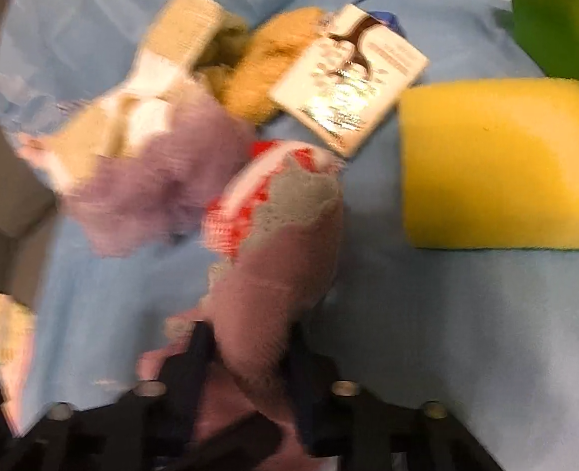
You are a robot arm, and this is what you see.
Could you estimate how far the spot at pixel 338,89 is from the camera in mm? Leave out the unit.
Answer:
134
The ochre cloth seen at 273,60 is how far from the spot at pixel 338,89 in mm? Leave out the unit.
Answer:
59
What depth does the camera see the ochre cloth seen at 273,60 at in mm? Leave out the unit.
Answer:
166
